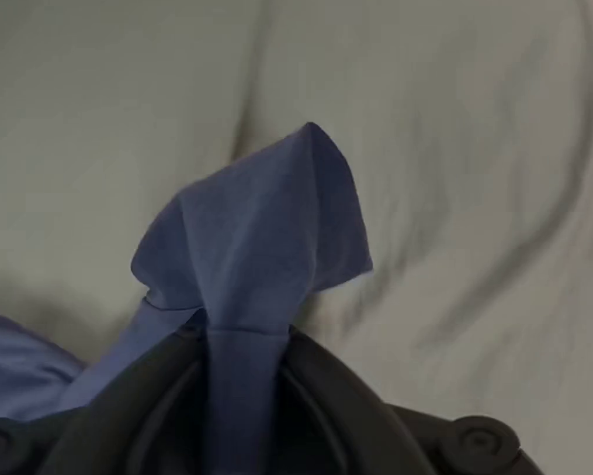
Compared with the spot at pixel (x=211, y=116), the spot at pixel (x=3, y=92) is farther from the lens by 5 centimeters.
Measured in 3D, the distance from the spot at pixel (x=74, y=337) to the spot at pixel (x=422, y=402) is 18 centimeters.
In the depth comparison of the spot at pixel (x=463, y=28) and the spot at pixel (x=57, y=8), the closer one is the spot at pixel (x=463, y=28).
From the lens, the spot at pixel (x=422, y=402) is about 14 centimeters away.
